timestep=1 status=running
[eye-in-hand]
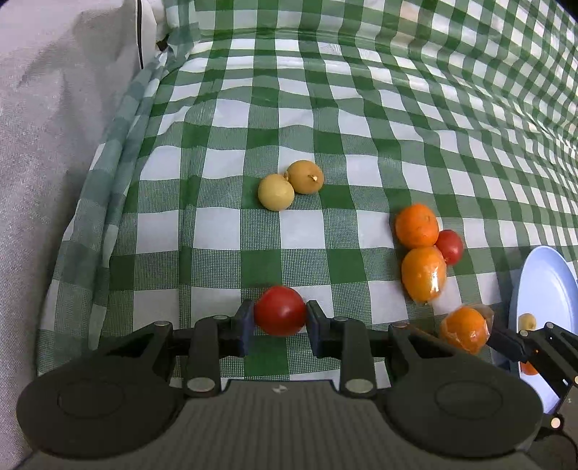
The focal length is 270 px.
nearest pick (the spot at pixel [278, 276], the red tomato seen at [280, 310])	The red tomato seen at [280, 310].
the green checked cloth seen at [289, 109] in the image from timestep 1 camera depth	24.0 centimeters.
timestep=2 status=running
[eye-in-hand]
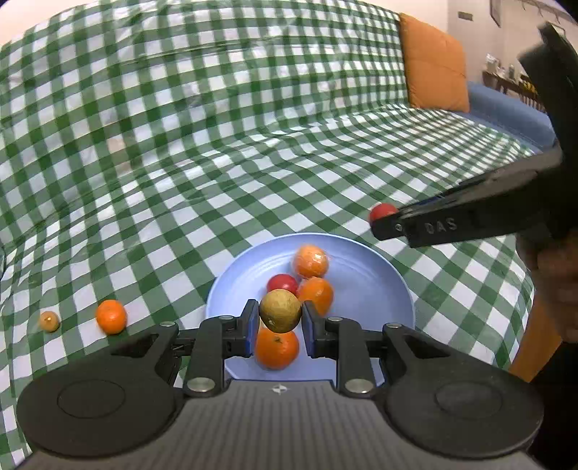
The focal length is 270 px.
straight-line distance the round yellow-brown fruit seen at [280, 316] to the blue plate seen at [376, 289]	16.7 centimeters.
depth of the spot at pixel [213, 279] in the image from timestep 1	17.0 centimeters.
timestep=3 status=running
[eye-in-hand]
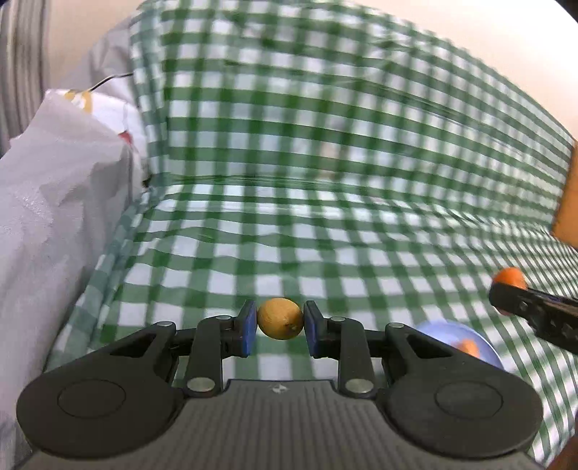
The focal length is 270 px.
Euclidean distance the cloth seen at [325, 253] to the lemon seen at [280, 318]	28.1 centimeters.
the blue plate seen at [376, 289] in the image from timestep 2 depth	27.4 centimeters.
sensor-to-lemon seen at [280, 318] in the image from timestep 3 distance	13.8 centimeters.
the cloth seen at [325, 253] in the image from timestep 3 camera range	41.0 centimeters.
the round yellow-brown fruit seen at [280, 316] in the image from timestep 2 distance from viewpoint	14.2 centimeters.
